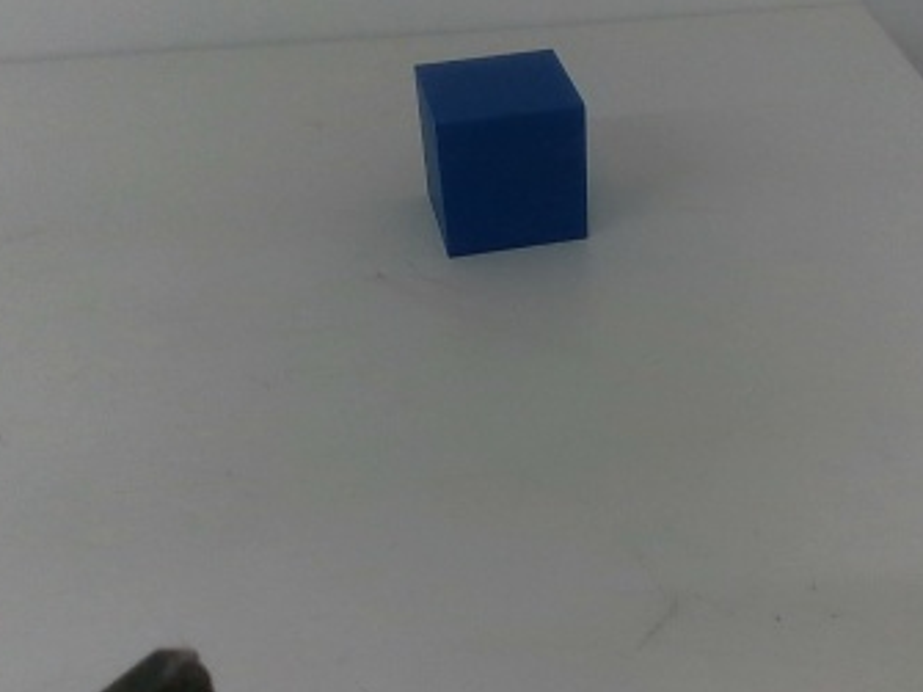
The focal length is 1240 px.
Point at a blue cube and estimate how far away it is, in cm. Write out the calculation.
Pixel: (505, 114)
Opposite edges: (495, 56), (517, 247)
Size in pixels = √((517 - 495)² + (247 - 56)²) = 192 px
Physical size ≈ 7.0 cm
Distance from the camera = focal length × physical size / size in pixels = 1240 × 7.0 / 192 = 45.2 cm
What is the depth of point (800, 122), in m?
0.526
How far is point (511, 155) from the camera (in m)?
0.427
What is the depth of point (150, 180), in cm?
50.6
